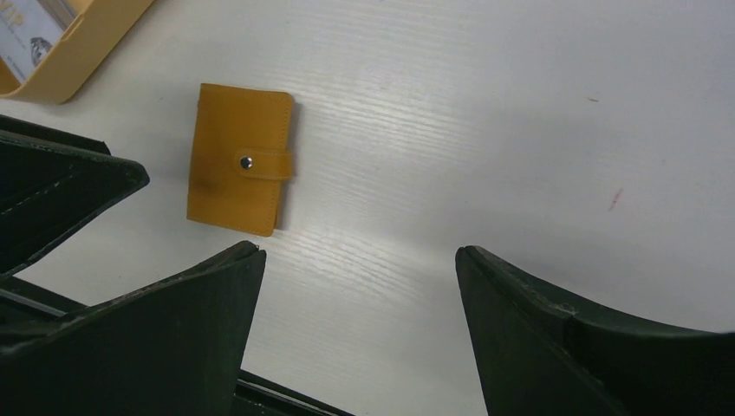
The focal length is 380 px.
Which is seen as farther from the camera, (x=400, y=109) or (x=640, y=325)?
(x=400, y=109)

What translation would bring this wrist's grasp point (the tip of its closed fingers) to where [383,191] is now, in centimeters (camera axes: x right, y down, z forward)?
(1.6, -2.9, 12.2)

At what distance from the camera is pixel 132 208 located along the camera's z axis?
315 mm

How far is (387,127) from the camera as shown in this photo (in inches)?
10.54

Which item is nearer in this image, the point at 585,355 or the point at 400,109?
the point at 585,355

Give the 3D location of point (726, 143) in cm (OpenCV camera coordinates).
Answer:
(22.2, -3.9, 22.7)

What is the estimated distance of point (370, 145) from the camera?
27.1cm

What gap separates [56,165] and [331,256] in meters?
0.172

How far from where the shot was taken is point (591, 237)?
24.6 centimetres

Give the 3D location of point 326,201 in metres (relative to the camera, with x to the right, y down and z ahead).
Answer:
(-0.029, -0.004, 0.281)

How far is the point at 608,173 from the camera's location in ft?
0.792

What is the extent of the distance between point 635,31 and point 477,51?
0.096m

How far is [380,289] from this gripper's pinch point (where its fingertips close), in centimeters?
13.6

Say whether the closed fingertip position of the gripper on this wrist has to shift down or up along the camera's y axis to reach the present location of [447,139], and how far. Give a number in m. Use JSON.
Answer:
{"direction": "up", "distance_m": 0.064}

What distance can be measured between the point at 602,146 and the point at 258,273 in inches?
8.96

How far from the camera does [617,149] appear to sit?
0.785 ft

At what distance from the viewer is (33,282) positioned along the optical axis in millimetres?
344

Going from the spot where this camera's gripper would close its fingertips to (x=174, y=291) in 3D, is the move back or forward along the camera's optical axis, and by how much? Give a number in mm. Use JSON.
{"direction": "back", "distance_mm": 59}

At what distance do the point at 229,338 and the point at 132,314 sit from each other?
0.044m

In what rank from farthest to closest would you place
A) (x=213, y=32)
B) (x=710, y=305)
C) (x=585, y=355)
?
1. (x=213, y=32)
2. (x=710, y=305)
3. (x=585, y=355)

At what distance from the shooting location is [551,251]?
0.252m

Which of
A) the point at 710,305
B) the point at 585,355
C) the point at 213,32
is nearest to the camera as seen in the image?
the point at 585,355

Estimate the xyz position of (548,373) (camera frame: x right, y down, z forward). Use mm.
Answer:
(38, 34, 77)

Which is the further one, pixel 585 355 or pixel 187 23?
pixel 187 23

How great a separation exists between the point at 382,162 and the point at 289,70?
3.87 inches

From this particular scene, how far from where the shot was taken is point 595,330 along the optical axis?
63 mm

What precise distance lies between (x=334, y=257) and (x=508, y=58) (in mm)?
185
